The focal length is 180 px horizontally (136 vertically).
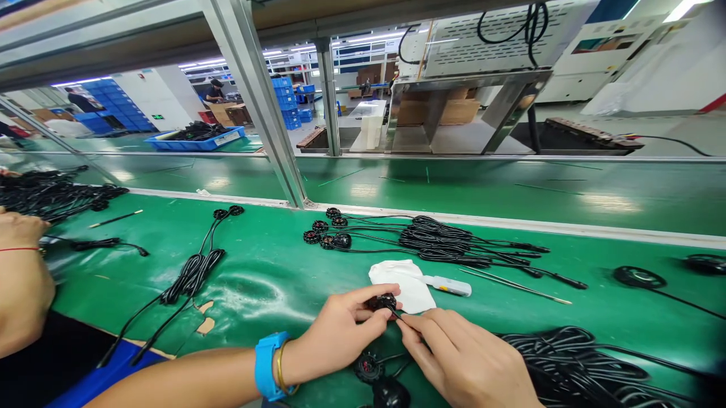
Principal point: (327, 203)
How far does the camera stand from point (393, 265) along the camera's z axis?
0.320 meters

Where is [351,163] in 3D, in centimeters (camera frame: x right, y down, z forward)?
(10.5, -22.9, 76.4)

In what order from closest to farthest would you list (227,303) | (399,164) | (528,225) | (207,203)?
(227,303), (528,225), (207,203), (399,164)

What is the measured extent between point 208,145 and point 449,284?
4.386 ft

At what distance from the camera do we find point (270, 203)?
54.9cm

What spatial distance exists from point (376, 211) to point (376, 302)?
279mm

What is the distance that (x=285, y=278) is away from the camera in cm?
33.5

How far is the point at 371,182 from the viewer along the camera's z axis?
0.784 metres

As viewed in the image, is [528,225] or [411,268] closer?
[411,268]

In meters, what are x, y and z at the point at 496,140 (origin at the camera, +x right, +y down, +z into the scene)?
(0.607, -0.299, 0.638)

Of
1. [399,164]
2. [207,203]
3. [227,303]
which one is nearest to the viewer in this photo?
[227,303]

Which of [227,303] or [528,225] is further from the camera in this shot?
[528,225]

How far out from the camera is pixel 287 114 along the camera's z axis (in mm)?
3564

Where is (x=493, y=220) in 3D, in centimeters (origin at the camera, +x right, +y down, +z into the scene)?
(38.2, 5.2, 40.9)

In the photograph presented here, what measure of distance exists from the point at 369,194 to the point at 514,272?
0.530m

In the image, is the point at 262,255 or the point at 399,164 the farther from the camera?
the point at 399,164

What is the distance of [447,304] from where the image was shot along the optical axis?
0.279 meters

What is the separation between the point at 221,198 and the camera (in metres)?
0.604

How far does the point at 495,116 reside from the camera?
685mm

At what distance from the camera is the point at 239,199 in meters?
0.587

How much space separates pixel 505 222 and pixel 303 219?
470mm

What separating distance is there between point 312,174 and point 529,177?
803 mm

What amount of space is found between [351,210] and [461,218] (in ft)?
0.855
